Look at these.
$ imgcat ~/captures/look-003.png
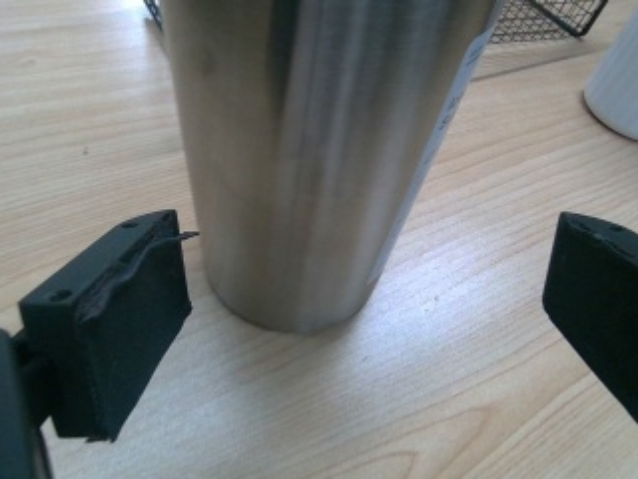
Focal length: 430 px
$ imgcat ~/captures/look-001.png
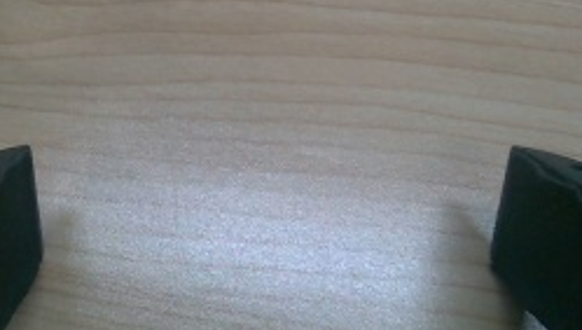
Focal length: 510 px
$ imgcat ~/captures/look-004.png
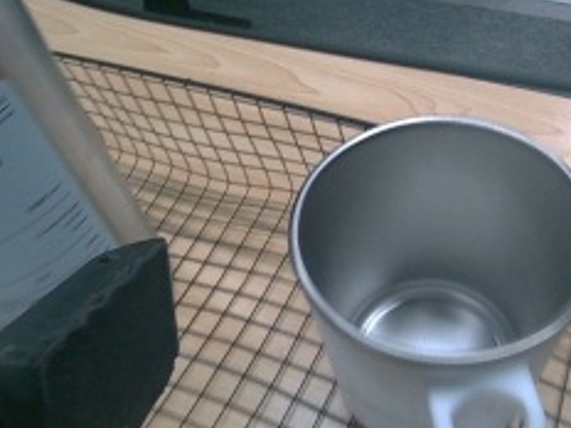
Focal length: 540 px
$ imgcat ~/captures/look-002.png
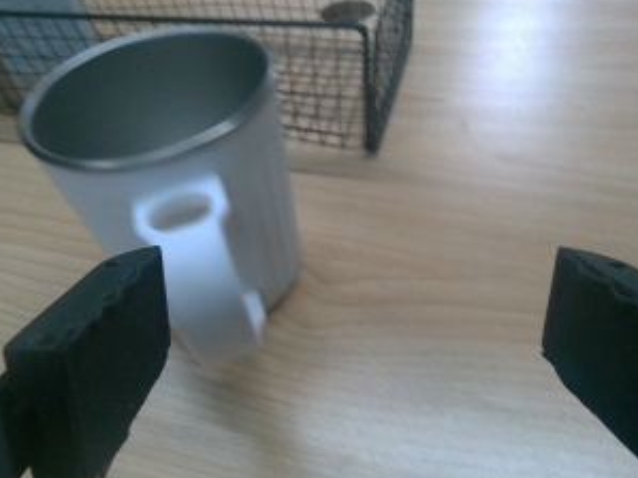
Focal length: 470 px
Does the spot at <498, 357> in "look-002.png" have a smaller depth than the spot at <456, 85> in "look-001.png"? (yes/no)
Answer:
no
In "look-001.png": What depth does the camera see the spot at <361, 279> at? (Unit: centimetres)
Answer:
10.3cm
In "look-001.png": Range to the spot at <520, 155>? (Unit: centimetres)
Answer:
8.5cm
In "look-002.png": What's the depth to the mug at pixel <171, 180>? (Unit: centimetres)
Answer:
13.4cm
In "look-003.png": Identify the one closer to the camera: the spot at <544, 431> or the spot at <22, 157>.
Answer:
the spot at <544, 431>
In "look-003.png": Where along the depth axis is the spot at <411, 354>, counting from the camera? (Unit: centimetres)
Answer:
19.5cm
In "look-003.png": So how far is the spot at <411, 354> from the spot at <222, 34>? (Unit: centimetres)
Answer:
15.3cm
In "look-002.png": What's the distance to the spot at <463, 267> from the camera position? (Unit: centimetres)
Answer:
22.0cm
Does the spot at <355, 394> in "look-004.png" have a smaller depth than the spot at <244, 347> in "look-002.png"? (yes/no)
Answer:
no
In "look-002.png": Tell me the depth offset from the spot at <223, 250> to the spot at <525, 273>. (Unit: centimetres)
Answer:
8.9cm
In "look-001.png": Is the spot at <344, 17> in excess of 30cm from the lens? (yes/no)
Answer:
no
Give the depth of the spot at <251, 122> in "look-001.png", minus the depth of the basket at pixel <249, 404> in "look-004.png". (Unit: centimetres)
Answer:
-11.6cm
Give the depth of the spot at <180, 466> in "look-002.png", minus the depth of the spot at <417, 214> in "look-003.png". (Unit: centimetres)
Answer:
-7.1cm
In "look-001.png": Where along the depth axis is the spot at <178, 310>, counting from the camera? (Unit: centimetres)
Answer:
9.5cm
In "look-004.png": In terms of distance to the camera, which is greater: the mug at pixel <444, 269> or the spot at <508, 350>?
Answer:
the mug at pixel <444, 269>
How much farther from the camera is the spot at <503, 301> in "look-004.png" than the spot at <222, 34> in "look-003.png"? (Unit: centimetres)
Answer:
11.2cm
